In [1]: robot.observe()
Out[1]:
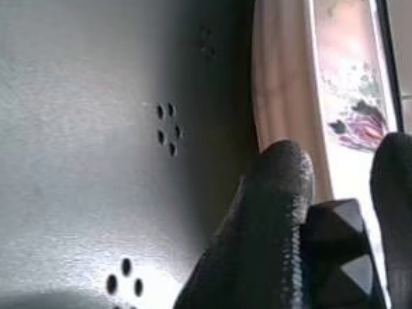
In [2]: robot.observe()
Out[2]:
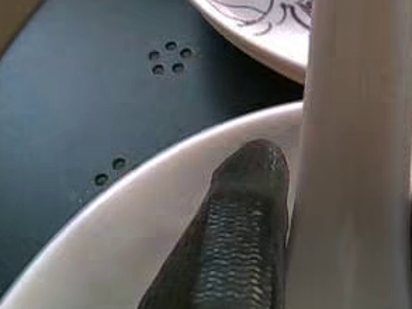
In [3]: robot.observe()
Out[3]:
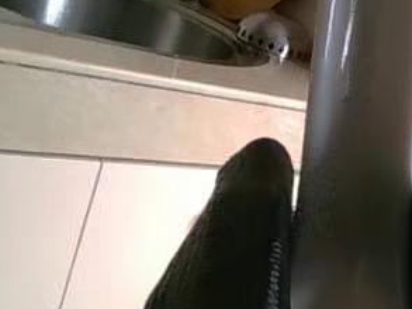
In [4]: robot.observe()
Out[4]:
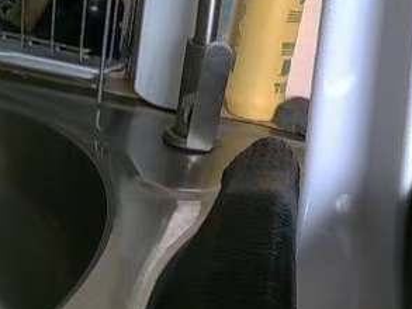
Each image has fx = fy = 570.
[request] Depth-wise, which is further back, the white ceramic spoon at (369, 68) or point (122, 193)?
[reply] point (122, 193)
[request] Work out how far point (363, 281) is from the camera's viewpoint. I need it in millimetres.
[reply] 88 millimetres
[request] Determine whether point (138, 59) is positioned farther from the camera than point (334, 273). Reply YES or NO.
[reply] YES
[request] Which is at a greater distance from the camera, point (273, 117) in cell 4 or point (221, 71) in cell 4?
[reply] point (273, 117) in cell 4
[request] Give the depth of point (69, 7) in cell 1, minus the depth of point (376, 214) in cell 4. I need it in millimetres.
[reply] 66 millimetres
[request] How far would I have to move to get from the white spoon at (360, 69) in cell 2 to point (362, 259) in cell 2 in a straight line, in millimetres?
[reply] 31 millimetres
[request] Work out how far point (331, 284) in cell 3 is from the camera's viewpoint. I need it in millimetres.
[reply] 85 millimetres
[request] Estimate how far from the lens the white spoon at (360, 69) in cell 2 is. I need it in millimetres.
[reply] 92 millimetres
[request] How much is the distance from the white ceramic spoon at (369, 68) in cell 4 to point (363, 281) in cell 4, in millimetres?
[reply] 34 millimetres
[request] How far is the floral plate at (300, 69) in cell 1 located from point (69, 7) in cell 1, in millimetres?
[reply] 100 millimetres
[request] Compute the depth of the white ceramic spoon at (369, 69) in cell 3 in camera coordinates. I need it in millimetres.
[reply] 82 millimetres
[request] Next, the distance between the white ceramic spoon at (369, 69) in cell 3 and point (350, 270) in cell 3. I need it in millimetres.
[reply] 30 millimetres
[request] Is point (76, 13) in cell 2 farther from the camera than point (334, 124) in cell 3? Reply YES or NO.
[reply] YES
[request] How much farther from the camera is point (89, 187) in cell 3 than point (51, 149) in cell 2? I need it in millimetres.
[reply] 326 millimetres
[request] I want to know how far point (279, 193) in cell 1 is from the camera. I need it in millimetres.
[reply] 79 millimetres
